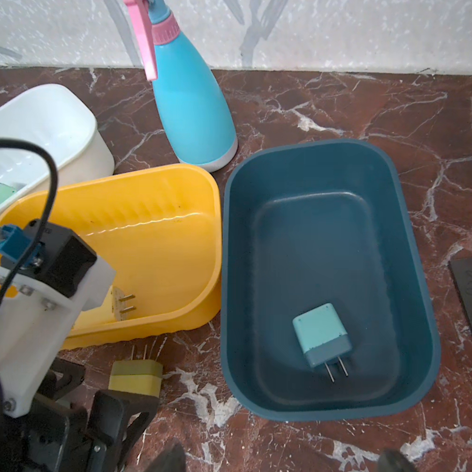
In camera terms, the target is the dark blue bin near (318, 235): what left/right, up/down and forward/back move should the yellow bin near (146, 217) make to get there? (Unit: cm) Right: 20 cm, down: 2 cm, back: 3 cm
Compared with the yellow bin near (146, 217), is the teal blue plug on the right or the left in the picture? Right
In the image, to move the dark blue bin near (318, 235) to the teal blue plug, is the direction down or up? Down
